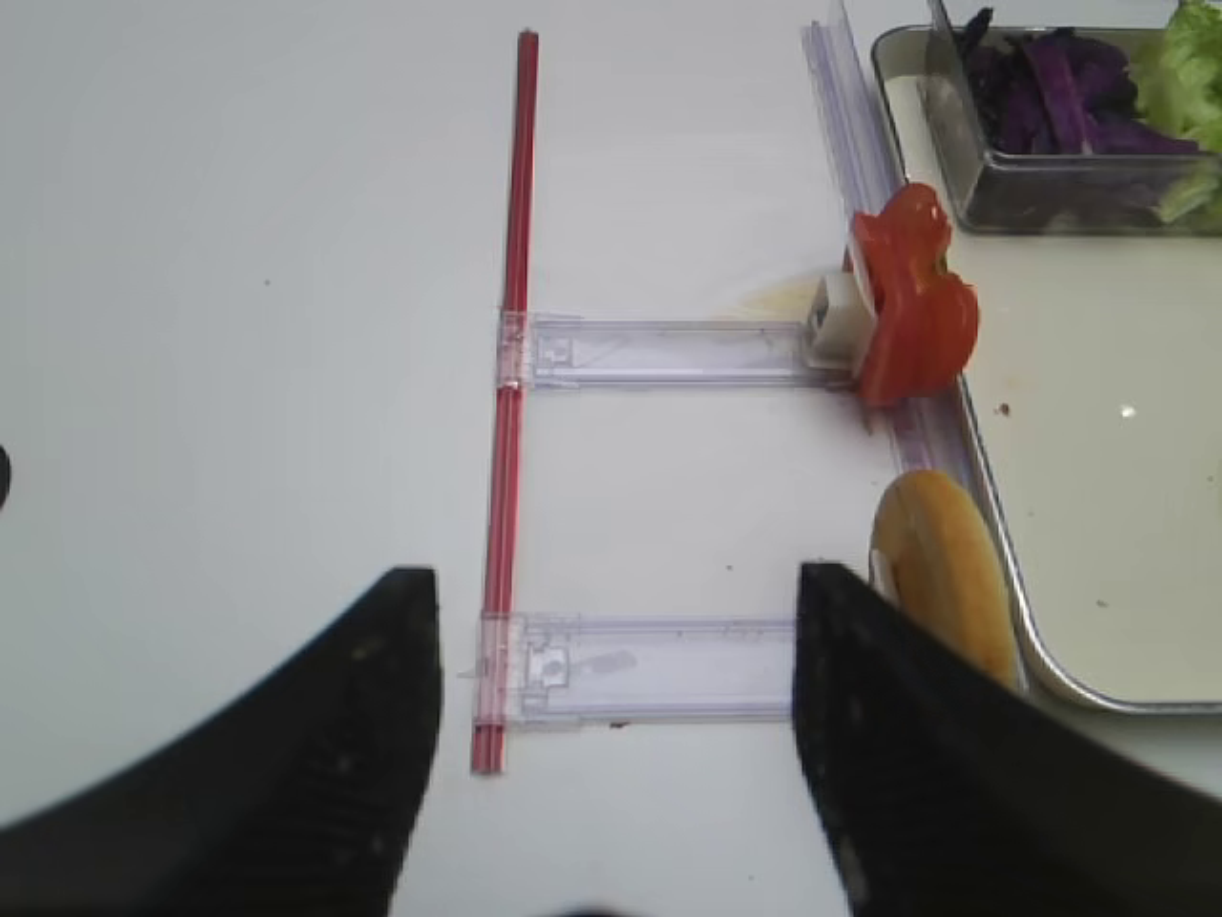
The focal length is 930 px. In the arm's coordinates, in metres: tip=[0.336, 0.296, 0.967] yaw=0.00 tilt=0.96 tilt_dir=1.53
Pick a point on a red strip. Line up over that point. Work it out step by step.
Red strip: pixel (506, 447)
Spot straight below the gripper: (581, 874)
Error right in the picture ~ -0.032 m
Error up in the picture ~ 0.156 m
Picture right, in the arm's axes = (cos(yaw), sin(yaw)) = (cos(0.00), sin(0.00)) = (1.000, 0.000)
Picture up, in the arm's axes = (-sin(yaw), cos(yaw)) = (0.000, 1.000)
Move = error right * picture right + error up * picture up = -0.032 * (1.000, 0.000) + 0.156 * (0.000, 1.000) = (-0.032, 0.156) m
Goal = tip + move = (0.336, 0.296) + (-0.032, 0.156) = (0.304, 0.452) m
Length of the move = sqrt((-0.032)**2 + 0.156**2) = 0.159 m
Lined up before moving (within 0.02 m)? 0.159 >= 0.02, so no
